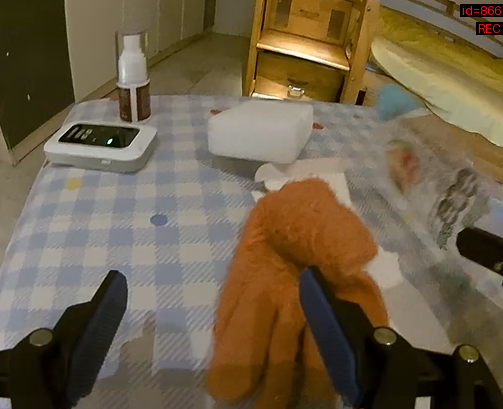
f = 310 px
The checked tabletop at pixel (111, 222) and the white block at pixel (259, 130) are 12.5cm apart.
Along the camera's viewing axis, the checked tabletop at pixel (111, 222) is 19.5cm out.
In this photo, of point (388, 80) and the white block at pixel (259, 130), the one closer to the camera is the white block at pixel (259, 130).
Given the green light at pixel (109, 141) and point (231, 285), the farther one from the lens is the green light at pixel (109, 141).
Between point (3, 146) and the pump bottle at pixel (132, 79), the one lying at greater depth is point (3, 146).
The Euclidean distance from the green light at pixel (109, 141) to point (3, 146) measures 88.3cm.
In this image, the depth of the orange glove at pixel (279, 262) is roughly 17.7cm.
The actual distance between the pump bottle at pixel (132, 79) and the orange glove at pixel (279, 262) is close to 21.6cm.
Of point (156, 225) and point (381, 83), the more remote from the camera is point (381, 83).
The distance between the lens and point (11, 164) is 82.0cm.
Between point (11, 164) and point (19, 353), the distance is 107.9cm.
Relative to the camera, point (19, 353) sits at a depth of 5.6cm.
